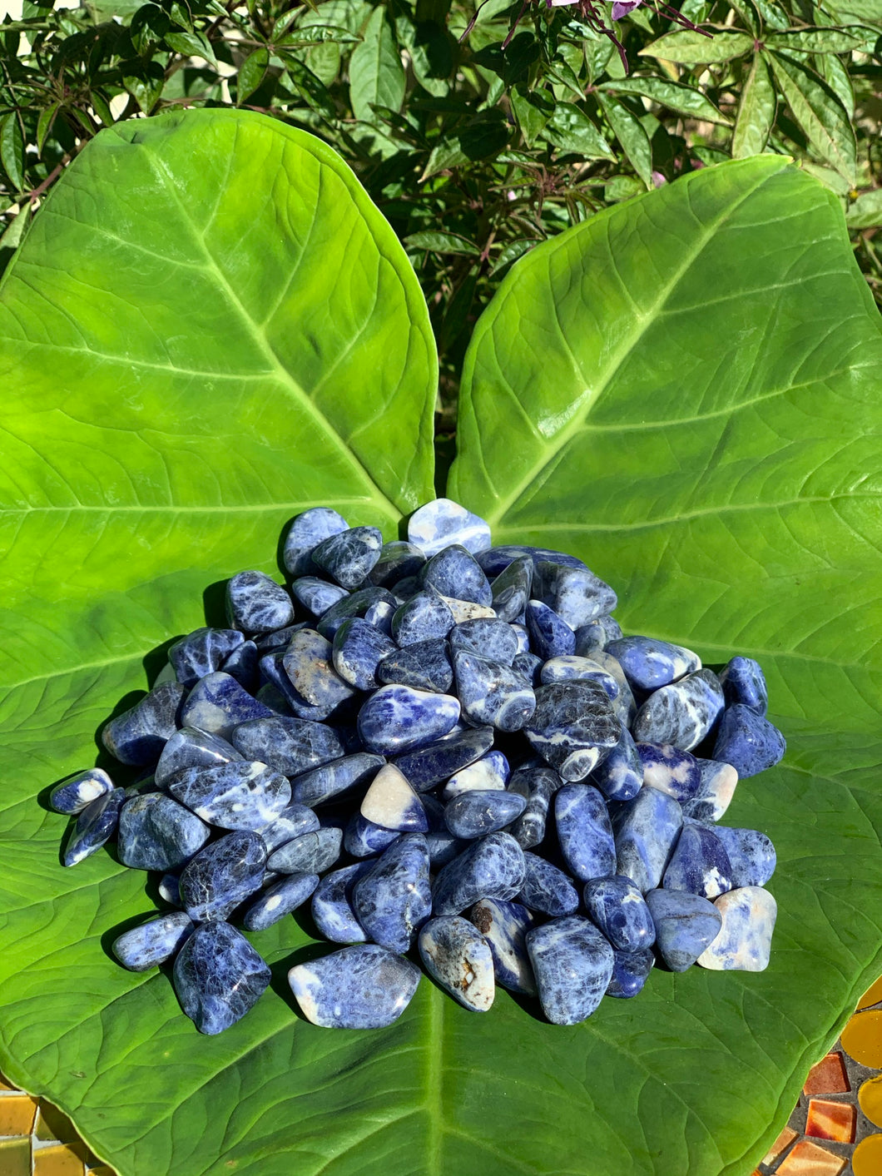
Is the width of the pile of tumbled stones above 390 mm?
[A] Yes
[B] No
B
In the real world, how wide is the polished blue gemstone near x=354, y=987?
17 mm
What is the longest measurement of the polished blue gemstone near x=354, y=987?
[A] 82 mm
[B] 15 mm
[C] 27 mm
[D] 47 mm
C
